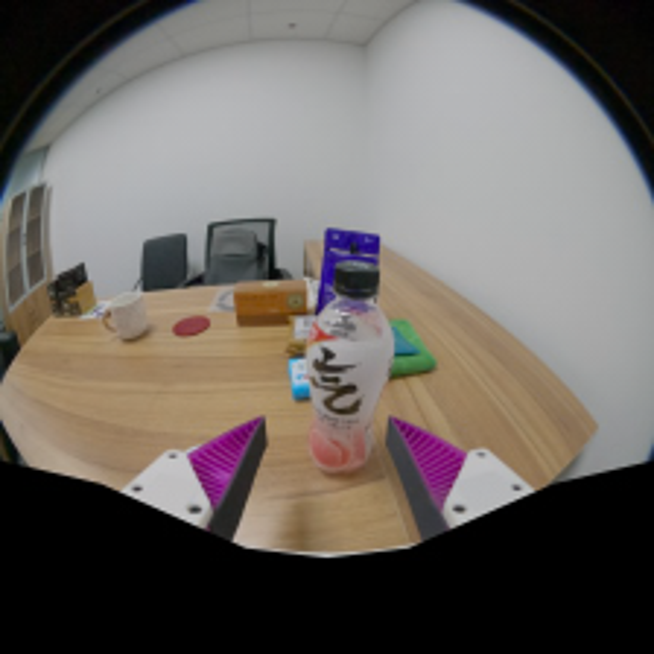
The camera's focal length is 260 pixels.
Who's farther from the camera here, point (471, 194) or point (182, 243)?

point (182, 243)

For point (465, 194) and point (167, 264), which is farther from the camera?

point (167, 264)

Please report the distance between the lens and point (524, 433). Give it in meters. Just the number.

0.26

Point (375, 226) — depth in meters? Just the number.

1.53

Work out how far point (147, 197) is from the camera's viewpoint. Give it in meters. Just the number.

1.38

